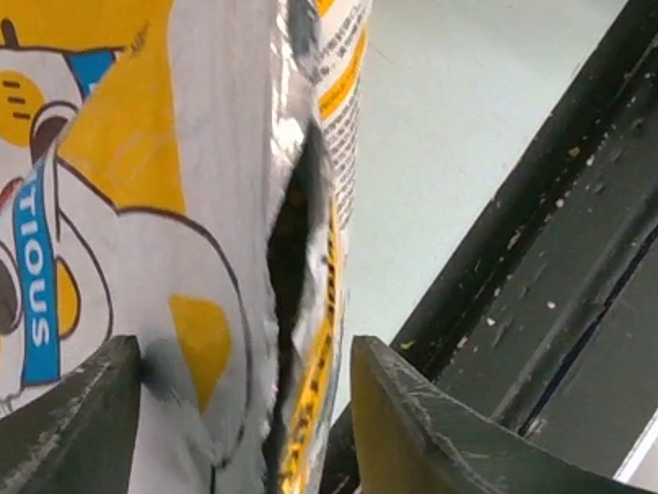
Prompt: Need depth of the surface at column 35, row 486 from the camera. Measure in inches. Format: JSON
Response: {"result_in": 2.8}

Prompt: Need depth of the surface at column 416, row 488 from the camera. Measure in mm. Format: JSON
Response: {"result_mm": 90}

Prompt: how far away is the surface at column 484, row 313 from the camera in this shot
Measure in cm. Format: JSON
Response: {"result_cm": 42.2}

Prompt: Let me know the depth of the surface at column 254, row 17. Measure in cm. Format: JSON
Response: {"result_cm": 12.0}

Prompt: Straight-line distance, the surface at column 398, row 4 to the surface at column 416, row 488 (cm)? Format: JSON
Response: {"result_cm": 38.5}

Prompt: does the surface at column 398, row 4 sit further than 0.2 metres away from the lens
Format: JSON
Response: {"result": true}

